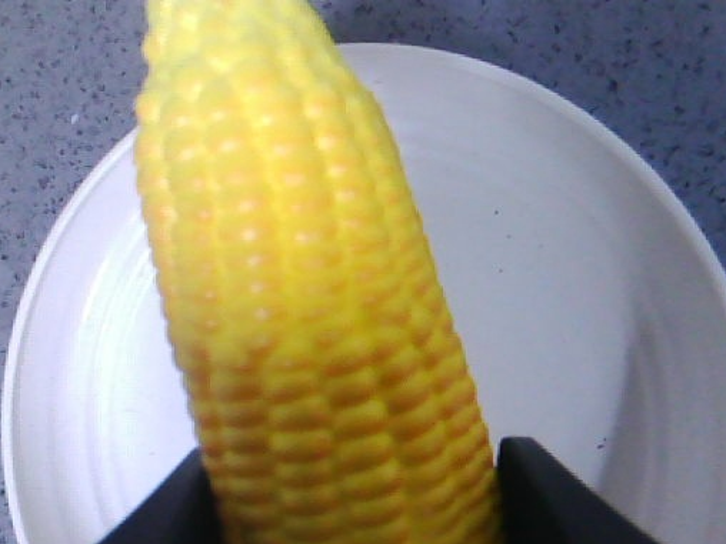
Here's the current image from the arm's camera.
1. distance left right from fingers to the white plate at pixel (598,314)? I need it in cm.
5.5 centimetres right
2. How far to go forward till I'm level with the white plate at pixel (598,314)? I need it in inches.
1.9 inches
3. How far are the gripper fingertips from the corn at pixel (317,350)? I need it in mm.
35 millimetres
